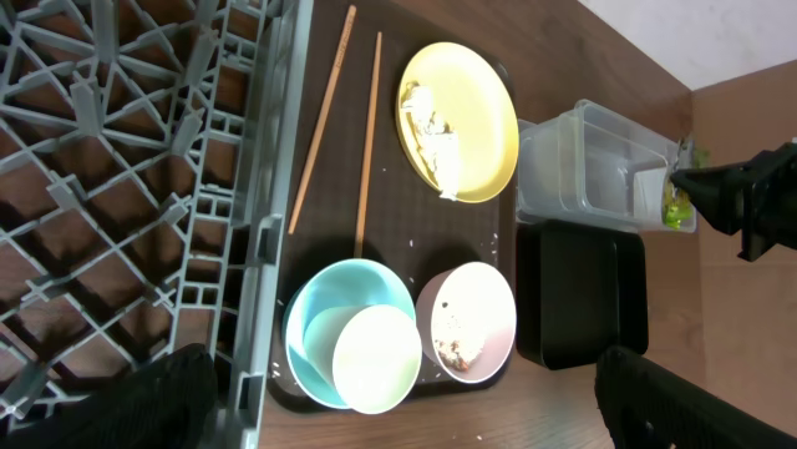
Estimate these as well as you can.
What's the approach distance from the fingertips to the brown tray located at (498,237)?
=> 37.6 cm
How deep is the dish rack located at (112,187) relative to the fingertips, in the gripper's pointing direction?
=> 19.2 cm
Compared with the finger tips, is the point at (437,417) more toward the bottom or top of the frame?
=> bottom
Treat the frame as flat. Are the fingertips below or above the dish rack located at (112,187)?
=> below
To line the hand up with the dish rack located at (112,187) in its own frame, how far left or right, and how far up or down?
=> 20.2 cm left / 2.7 cm down
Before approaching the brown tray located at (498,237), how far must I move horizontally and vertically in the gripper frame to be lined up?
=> 12.1 cm right / 16.4 cm down
